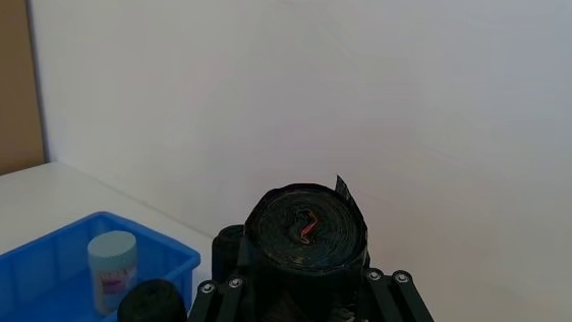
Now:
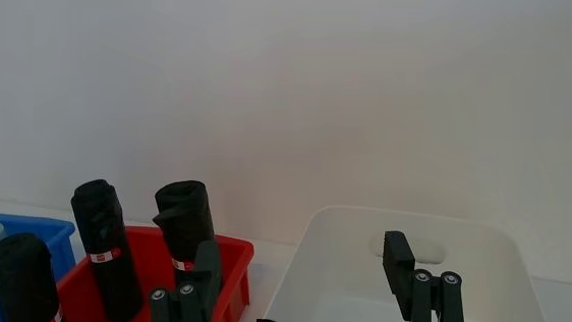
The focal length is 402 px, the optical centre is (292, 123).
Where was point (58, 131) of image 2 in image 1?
[202, 148]
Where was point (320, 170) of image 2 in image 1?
[501, 273]
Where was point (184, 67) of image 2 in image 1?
[355, 110]
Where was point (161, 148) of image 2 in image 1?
hidden
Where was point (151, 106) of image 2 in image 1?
[305, 145]
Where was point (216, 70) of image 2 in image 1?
[393, 121]
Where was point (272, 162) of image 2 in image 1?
[436, 244]
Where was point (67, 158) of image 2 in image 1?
[204, 177]
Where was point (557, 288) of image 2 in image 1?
out of view
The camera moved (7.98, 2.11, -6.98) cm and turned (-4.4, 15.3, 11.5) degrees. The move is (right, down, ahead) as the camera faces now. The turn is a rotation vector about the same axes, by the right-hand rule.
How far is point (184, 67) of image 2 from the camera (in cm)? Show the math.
In image 1: (355, 110)
Lens distortion: small
Without the rotation = (355, 110) rotated by (4.4, -15.3, -11.5) degrees = (241, 78)
Parallax in x = 241 - 184 = 57 px
Pixels from centre = 241 - 292 = -51 px
Depth = (focal length · move right - pixels from centre · move ahead) / parallax = (402 · 7.98 - (-51) · (-6.98)) / 57 = (3207.96 - 355.98) / 57 = 2851.98 / 57 = 50.0 cm
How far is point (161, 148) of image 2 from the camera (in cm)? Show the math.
In image 1: hidden, so can't triangulate
Estimated depth ≈ 55.9 cm
